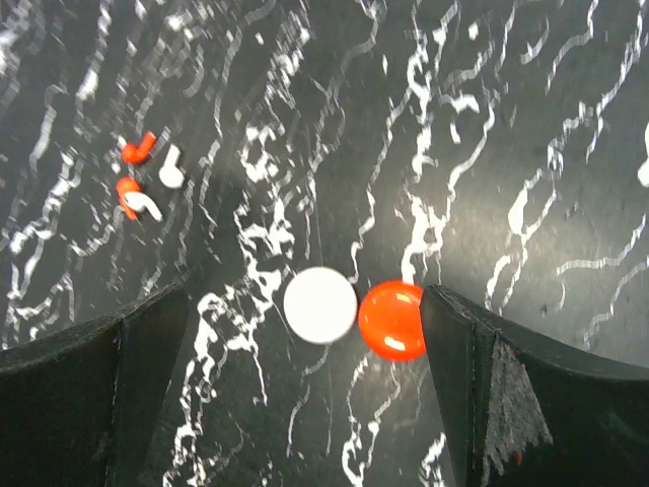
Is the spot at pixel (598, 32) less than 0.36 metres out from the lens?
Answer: yes
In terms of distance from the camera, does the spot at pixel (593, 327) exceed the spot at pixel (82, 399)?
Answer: yes
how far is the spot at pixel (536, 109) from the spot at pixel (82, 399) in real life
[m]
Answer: I get 0.269 metres.
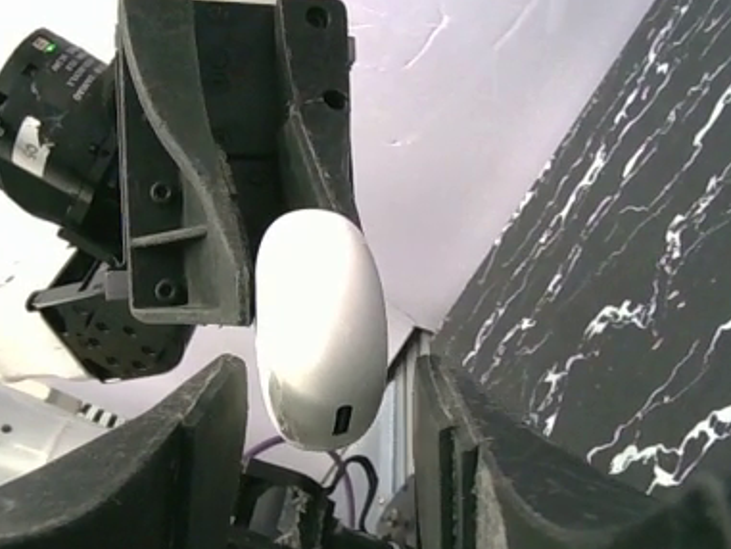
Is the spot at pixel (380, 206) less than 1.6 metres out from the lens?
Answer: yes
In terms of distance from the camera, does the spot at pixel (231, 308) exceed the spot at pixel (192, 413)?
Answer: yes
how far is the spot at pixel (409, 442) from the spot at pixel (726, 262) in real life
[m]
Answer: I get 0.382 metres.
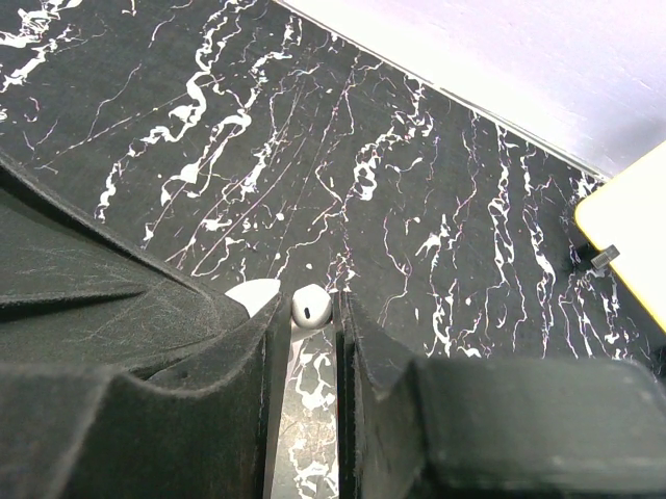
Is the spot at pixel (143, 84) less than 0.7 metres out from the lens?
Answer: yes
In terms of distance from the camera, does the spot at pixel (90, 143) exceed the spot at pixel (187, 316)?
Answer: yes
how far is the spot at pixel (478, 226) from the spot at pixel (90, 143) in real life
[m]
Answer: I get 0.359 metres.
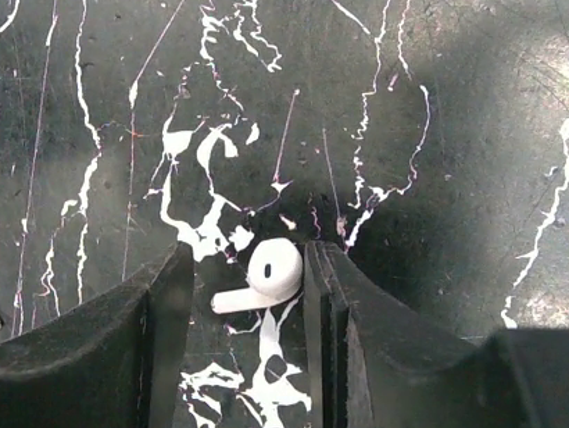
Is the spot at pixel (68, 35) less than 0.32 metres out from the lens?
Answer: yes
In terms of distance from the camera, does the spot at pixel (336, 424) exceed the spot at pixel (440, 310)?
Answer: no
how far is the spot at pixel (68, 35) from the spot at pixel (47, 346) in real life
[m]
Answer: I get 0.118 metres.
